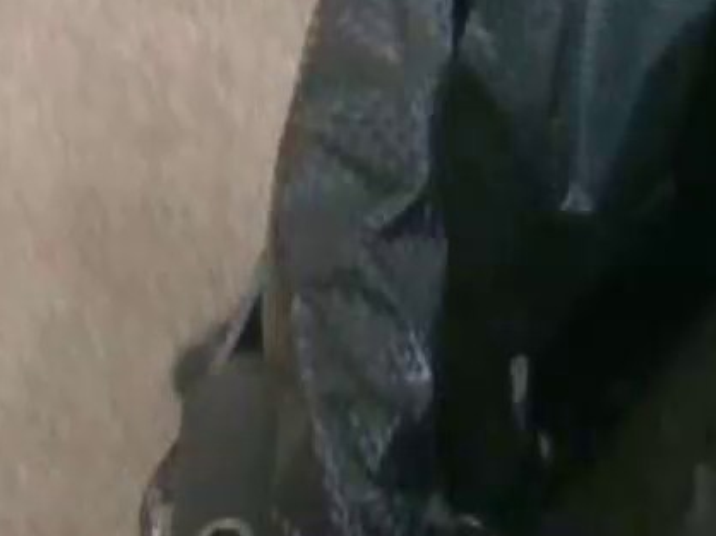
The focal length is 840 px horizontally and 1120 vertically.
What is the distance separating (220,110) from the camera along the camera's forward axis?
0.441 m

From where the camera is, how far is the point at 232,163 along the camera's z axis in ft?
1.426

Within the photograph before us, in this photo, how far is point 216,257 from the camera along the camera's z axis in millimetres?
414

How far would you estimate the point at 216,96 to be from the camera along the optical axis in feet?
1.453

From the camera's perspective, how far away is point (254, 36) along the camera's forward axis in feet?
1.523

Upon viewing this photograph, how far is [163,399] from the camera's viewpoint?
378mm

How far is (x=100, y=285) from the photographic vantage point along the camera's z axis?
38.3cm

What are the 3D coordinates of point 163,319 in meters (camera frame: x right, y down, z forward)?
(-0.094, 0.019, 0.391)

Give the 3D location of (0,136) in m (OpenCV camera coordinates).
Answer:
(-0.174, -0.048, 0.386)

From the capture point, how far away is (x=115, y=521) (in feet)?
1.154

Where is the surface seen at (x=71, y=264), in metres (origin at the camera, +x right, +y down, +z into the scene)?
(-0.136, -0.001, 0.381)

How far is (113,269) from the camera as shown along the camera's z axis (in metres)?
0.389
